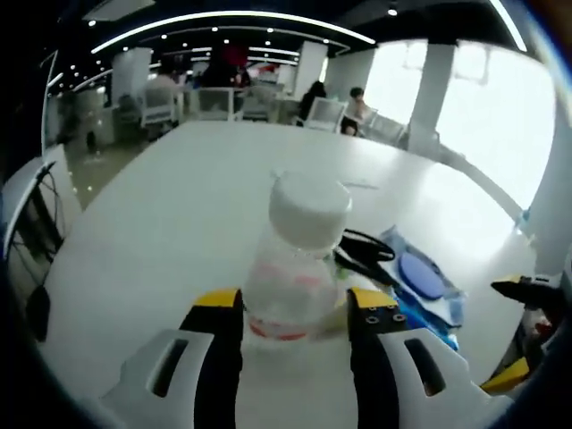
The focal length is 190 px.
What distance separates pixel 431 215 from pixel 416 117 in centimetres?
282.6

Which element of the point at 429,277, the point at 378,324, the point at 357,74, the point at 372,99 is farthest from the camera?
the point at 357,74

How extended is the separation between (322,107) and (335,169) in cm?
168.8

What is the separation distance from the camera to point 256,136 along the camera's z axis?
27.28 inches

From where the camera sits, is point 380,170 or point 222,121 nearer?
point 380,170

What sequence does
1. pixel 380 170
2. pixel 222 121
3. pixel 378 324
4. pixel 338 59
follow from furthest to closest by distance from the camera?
1. pixel 338 59
2. pixel 222 121
3. pixel 380 170
4. pixel 378 324

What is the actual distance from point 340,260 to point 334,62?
6.65 m

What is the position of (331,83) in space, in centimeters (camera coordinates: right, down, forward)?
(118.3, -399.6, 498.9)

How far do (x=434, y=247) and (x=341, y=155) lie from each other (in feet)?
1.54

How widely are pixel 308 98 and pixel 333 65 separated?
170.48 inches

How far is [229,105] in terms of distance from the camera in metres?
1.78

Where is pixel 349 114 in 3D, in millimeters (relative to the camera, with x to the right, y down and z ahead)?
(822, -1388, 2457)

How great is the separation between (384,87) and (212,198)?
4062 mm

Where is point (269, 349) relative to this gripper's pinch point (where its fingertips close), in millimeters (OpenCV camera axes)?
(-22, 91, 29)

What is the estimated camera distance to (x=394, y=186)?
1.767 ft

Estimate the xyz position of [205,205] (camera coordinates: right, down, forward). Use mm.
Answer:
(-159, -8, 315)

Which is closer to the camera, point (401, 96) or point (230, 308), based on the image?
point (230, 308)

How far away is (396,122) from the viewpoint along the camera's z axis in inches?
82.73

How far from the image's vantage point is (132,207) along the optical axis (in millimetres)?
266

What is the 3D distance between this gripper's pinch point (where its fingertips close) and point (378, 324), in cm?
7.2

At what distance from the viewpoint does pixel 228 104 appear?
1805 millimetres

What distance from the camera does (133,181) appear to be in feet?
1.08

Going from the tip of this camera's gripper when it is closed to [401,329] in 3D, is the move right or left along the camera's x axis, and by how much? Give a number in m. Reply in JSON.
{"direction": "right", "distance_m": 0.046}

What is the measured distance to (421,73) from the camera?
6.345 feet

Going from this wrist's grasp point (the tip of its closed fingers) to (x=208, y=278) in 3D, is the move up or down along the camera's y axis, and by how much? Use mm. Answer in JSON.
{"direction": "down", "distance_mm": 35}

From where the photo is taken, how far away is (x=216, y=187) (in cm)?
36.7

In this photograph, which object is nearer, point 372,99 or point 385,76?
point 385,76
